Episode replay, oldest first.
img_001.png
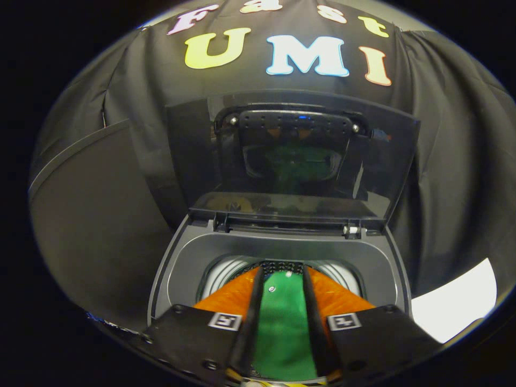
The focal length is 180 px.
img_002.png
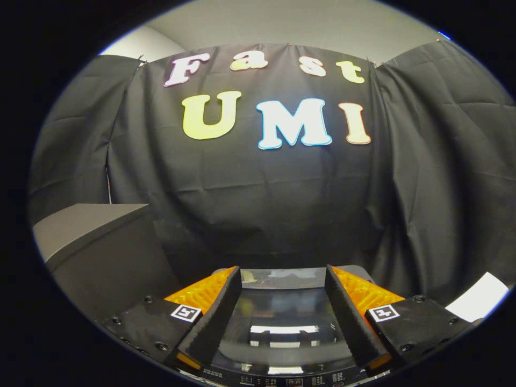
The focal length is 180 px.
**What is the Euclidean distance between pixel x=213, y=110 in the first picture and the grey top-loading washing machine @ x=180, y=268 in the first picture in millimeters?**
268 millimeters

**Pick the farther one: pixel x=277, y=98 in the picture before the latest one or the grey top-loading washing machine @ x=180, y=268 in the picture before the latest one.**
The grey top-loading washing machine @ x=180, y=268 in the picture before the latest one

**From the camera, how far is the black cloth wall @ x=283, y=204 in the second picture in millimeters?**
842 millimeters

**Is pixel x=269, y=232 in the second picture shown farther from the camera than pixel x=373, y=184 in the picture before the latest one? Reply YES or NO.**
YES

